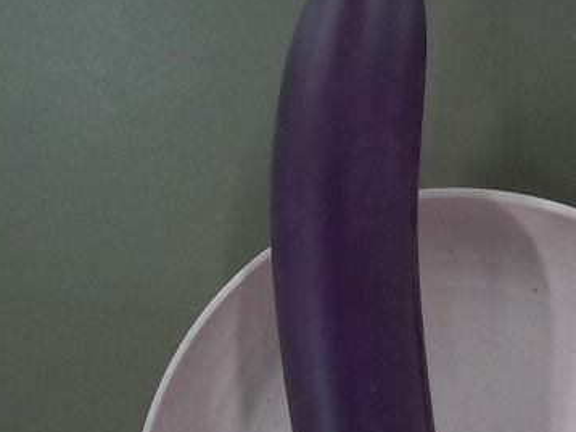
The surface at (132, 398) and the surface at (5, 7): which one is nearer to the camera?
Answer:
surface at (132, 398)
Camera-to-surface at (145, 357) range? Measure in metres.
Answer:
0.288
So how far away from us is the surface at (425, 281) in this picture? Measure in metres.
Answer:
0.243
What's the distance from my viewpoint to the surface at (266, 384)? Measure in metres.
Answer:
0.258
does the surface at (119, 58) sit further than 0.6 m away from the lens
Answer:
no
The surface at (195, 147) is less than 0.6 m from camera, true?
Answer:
yes
